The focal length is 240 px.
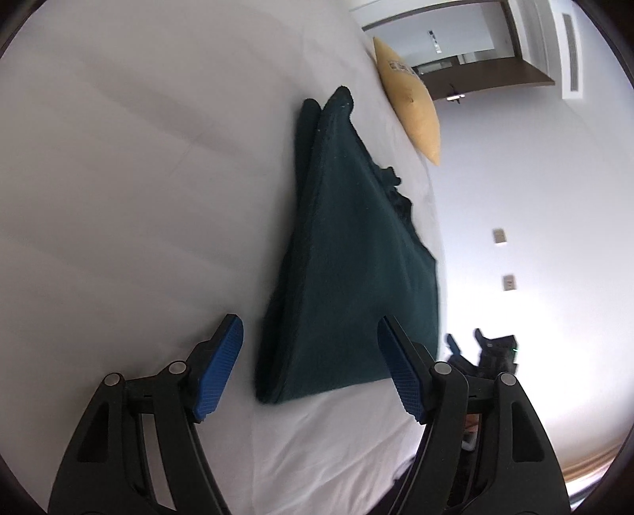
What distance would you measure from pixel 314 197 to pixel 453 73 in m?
2.920

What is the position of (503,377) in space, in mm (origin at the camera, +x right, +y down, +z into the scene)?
(73, 43, 64)

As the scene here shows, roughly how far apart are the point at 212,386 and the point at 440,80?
293.7 centimetres

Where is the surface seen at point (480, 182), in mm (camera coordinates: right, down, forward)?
(1371, -640, 1585)

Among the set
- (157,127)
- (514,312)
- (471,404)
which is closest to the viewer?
(471,404)

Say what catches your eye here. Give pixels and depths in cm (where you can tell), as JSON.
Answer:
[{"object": "bed", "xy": [138, 178], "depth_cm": 7.8}, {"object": "dark green garment", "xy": [349, 253]}]

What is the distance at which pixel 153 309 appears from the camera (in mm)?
81

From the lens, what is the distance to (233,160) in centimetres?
12.2

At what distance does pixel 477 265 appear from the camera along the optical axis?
5.050 ft

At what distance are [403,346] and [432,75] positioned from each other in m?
2.974

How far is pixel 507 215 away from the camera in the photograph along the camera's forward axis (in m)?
1.439

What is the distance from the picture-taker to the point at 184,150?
0.096m

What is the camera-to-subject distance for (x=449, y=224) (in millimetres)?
1686

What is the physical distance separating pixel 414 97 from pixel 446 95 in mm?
2025

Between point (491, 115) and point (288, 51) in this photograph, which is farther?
point (491, 115)

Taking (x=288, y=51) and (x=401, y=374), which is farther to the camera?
(x=288, y=51)

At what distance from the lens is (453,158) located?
172.8 centimetres

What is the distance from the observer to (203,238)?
10.5 centimetres
